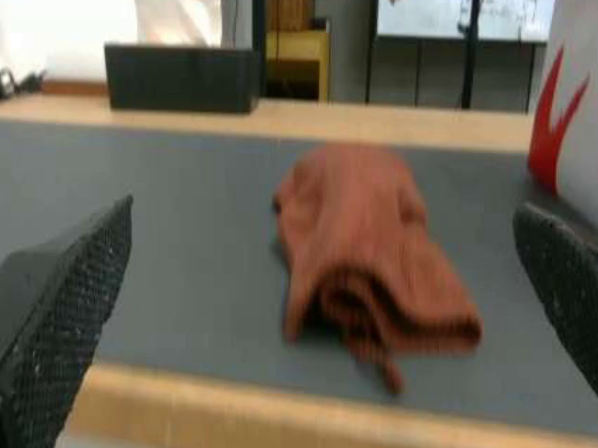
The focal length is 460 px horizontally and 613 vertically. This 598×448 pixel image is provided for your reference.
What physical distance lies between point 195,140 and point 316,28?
221.2 centimetres

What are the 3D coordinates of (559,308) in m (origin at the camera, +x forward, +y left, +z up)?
(0.102, -0.057, -0.014)

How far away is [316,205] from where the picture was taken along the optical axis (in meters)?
0.279

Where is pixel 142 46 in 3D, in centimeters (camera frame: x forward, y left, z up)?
(68.8, 24.3, 20.7)

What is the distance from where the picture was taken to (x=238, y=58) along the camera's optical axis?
684 mm

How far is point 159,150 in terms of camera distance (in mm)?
517

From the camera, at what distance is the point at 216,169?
46.0 centimetres

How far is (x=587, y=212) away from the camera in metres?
0.359

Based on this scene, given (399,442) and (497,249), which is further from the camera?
(497,249)

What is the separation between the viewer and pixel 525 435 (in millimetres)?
182

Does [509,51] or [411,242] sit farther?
[509,51]

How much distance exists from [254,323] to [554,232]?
160 mm

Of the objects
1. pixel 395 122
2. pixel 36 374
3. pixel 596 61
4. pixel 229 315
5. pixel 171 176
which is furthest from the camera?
pixel 395 122

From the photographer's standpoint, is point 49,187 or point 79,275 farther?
point 49,187

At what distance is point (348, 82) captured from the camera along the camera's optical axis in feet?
9.008

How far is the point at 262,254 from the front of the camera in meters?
0.302

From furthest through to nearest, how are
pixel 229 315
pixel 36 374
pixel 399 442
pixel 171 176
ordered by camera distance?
pixel 171 176
pixel 229 315
pixel 399 442
pixel 36 374

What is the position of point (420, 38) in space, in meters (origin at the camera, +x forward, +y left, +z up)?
(2.372, -0.634, 0.728)

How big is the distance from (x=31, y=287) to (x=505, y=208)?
378 mm

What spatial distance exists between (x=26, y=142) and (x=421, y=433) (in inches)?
20.99

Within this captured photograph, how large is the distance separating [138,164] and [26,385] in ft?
1.356

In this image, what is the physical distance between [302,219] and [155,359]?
114 mm

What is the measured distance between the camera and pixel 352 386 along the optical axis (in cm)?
20.1
